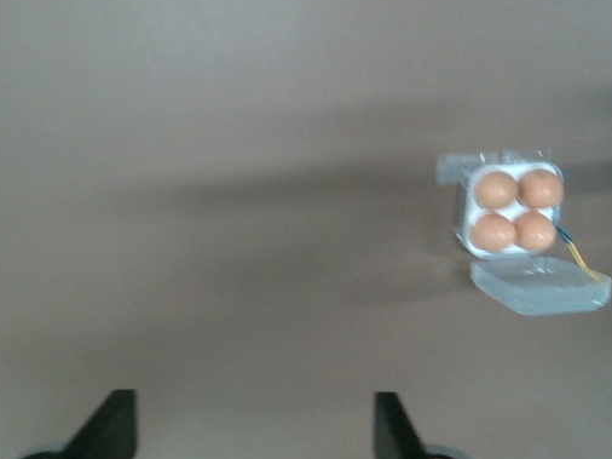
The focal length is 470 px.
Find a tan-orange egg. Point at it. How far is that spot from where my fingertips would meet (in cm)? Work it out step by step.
Where the fingertips would meet: pixel (256, 406), depth: about 16.4 cm
Tan-orange egg: pixel (492, 233), depth: about 48.4 cm
Forward = object depth - fingertip depth = 48.4 - 16.4 = 32.0 cm
Right of the fingertips: about 22.5 cm
Down from the fingertips: about -5.8 cm
Distance = sqrt(forward^2 + right^2 + down^2) = sqrt(32.0^2 + 22.5^2 + (-5.8)^2) = 39.5 cm
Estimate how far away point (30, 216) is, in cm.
47.0
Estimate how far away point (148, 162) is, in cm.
46.7
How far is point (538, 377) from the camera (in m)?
0.599
